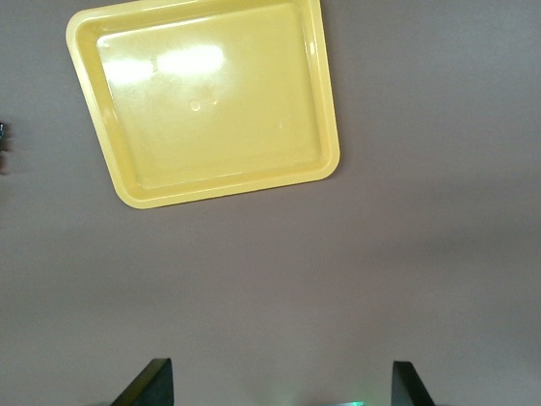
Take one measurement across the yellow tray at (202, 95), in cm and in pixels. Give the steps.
True size: about 33.6 cm
Opposite edges: (89, 113), (329, 74)
Size in pixels = sqrt((329 - 89)^2 + (113 - 74)^2) = 243 px
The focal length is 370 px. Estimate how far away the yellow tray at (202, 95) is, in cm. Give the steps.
Depth = focal length * true size / size in pixels = 370 * 33.6 / 243 = 51.2 cm
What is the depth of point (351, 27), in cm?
51.2
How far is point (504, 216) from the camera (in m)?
0.599
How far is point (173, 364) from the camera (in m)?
0.665
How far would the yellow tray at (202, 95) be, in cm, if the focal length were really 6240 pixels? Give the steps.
Depth = focal length * true size / size in pixels = 6240 * 33.6 / 243 = 862.8 cm
